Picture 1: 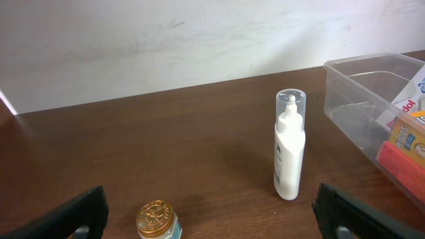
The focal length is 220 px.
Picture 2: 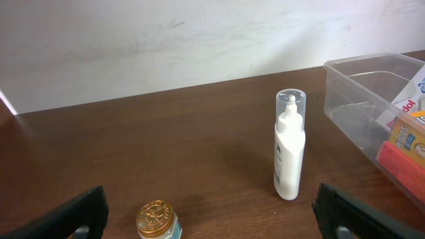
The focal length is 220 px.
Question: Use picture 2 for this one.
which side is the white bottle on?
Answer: Right

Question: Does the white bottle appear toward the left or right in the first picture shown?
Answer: Right

